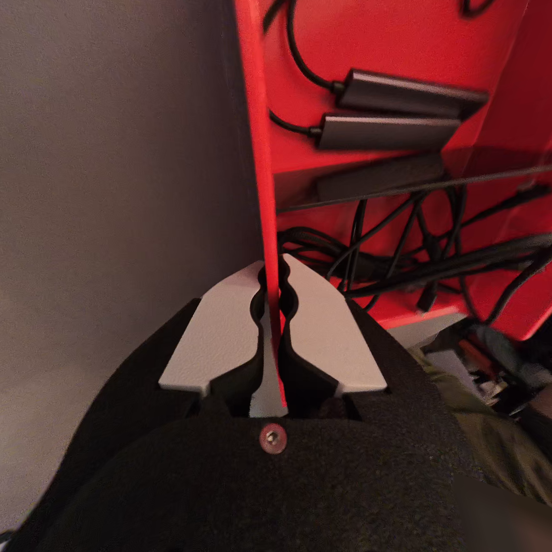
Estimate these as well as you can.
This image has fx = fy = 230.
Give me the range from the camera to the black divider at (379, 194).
13.2 cm
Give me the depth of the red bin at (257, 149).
8.0 cm
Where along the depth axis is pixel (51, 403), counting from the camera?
23.2 cm
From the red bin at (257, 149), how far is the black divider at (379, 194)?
8.4 cm
